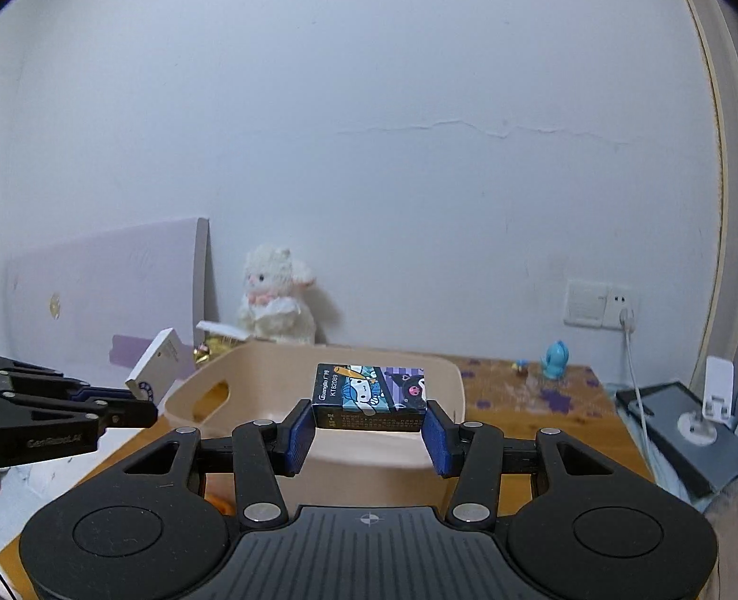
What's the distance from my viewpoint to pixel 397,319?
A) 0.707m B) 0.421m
A
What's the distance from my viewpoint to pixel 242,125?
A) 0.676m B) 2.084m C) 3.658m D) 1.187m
A
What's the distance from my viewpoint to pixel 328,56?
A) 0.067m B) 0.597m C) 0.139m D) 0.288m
B
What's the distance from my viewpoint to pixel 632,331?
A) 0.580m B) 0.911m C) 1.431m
A
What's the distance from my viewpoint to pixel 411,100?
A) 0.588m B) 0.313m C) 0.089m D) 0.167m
A
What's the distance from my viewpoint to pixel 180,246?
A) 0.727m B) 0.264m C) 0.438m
A
